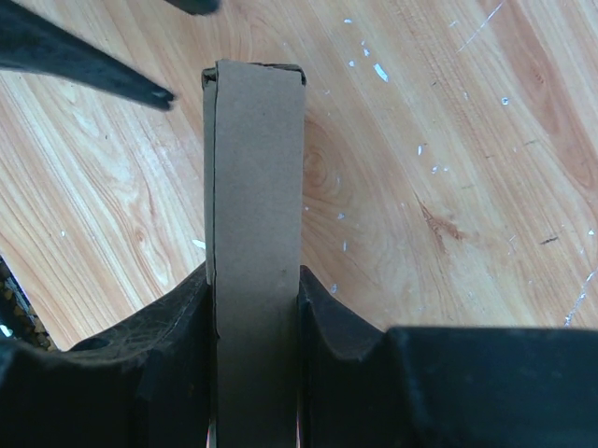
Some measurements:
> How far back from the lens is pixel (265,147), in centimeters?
Roughly 9.9 centimeters.
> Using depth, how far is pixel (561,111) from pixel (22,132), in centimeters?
Approximately 25.0 centimeters.
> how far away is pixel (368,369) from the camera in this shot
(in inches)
Estimated at 1.4 inches.
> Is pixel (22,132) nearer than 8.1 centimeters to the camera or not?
No
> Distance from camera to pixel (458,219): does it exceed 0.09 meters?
Yes
